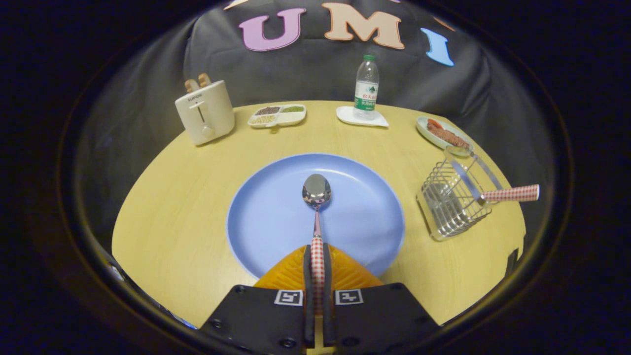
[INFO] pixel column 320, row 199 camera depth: 195 mm
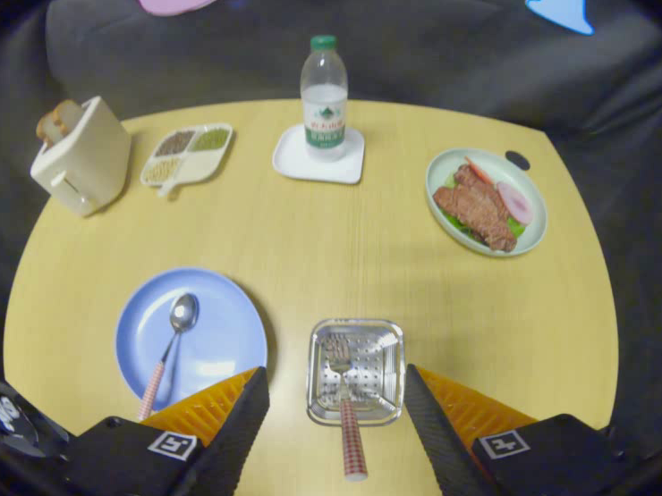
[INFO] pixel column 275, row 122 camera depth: 505 mm
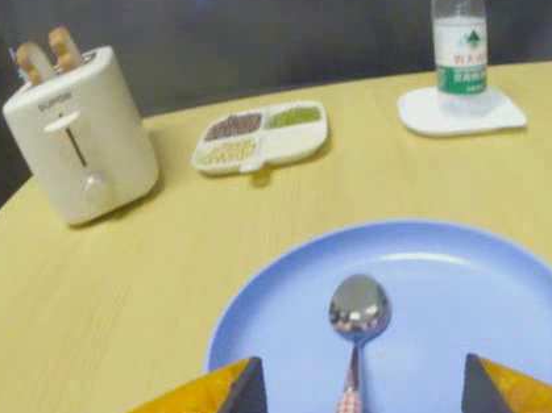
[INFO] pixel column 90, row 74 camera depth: 376 mm
